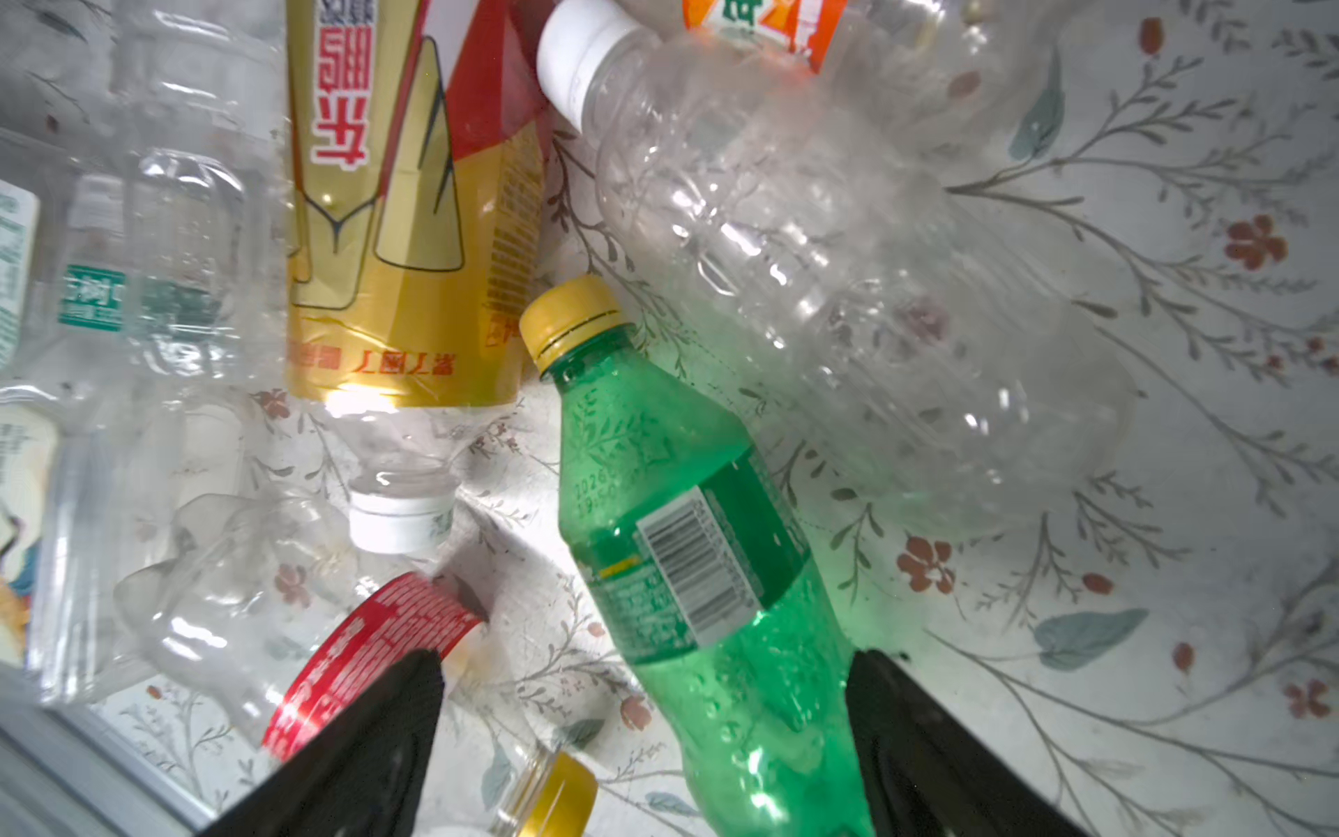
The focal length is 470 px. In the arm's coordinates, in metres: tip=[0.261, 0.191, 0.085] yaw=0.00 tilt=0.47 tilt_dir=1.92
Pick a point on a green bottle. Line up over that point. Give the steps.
Green bottle: pixel (689, 536)
Spot straight below the gripper: (652, 635)
Gap right in the image ≈ 0.008 m
Gap up in the image ≈ 0.022 m
Image right, in the arm's axes = (cos(yaw), sin(yaw)) = (cos(0.00), sin(0.00)) = (1.000, 0.000)
Image up, in the arm's axes = (-sin(yaw), cos(yaw)) = (0.000, 1.000)
Move = gap right · image right + gap up · image up = 0.008 · (1.000, 0.000) + 0.022 · (0.000, 1.000) = (0.008, 0.022) m
Goal = tip + move = (0.261, 0.191) + (0.008, 0.022) = (0.269, 0.213) m
Distance to move = √(0.008² + 0.022²) = 0.023 m
Lined up before moving (within 0.02 m)? 0.023 ≥ 0.02, so no
